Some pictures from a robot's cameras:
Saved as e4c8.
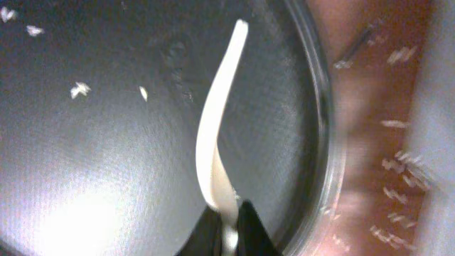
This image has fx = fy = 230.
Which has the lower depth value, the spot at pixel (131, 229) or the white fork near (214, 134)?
Of the spot at pixel (131, 229) and the white fork near (214, 134), nearest the camera position is the white fork near (214, 134).
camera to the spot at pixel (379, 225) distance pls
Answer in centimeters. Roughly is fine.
The camera sees the spot at pixel (379, 225) at a depth of 16 centimetres.
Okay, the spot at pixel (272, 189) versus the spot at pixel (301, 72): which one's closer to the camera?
Measured from the camera, the closer of the spot at pixel (272, 189) and the spot at pixel (301, 72) is the spot at pixel (301, 72).
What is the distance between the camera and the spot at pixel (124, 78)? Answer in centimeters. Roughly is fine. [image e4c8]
The depth at the spot at pixel (124, 78) is 14 centimetres.
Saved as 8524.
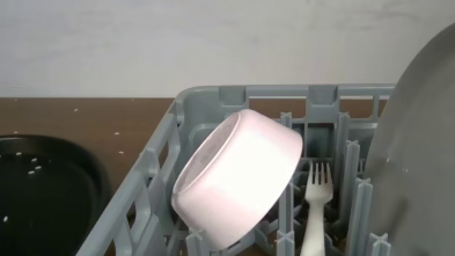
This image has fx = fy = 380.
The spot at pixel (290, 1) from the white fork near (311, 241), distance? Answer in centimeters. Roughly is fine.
The Euclidean distance from the spot at pixel (290, 1) to the white fork near (311, 241) measures 39 centimetres.
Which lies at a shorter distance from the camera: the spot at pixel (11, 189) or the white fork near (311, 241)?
Depth-wise, of the spot at pixel (11, 189) and the white fork near (311, 241), the nearer is the white fork near (311, 241).
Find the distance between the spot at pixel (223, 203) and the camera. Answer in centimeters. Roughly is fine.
The estimated depth of the spot at pixel (223, 203) from the camera is 25 centimetres.
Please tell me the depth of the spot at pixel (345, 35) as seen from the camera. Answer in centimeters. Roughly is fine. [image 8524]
The depth of the spot at pixel (345, 35) is 57 centimetres.
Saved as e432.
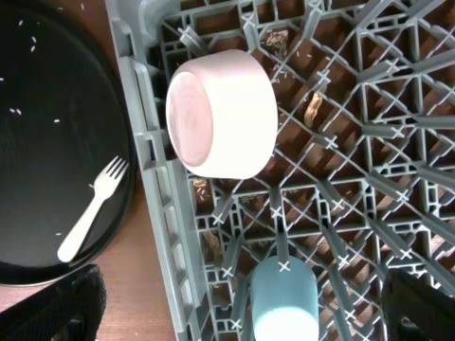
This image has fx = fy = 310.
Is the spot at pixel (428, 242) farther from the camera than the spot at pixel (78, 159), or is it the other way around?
From the camera's viewpoint, the farther of the spot at pixel (428, 242) and the spot at pixel (78, 159) is the spot at pixel (78, 159).
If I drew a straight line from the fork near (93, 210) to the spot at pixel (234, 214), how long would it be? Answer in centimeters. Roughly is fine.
The spot at pixel (234, 214) lies at a distance from the fork near (93, 210) of about 18 centimetres.
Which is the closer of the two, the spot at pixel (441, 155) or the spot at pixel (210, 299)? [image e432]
In the depth comparison of the spot at pixel (441, 155) and the spot at pixel (210, 299), the closer one is the spot at pixel (441, 155).
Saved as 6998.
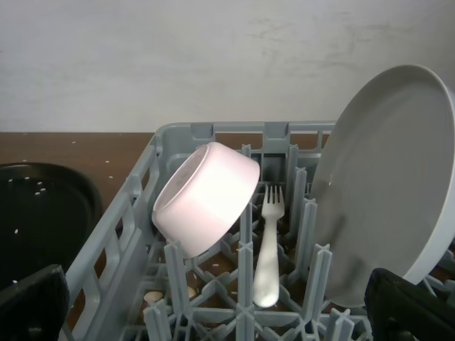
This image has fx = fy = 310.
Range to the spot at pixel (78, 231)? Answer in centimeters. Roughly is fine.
The estimated depth of the spot at pixel (78, 231) from the camera is 37 centimetres.
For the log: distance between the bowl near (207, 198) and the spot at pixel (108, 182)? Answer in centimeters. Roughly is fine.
The vector from the bowl near (207, 198) to the spot at pixel (108, 182) has a length of 28 centimetres.
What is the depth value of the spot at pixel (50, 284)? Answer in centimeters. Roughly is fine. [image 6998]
Looking through the camera, the spot at pixel (50, 284) is about 8 centimetres away.
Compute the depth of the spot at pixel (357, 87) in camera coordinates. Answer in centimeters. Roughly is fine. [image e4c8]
The spot at pixel (357, 87) appears at a camera distance of 13 centimetres.
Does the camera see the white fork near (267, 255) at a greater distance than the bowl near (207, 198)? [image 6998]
yep
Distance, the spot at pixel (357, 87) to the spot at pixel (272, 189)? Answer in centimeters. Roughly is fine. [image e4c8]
The distance of the spot at pixel (357, 87) from the spot at pixel (272, 189) is about 8 centimetres.
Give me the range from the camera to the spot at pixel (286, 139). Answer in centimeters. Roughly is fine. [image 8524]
The distance between the camera and the spot at pixel (286, 139) comes out to 28 centimetres.
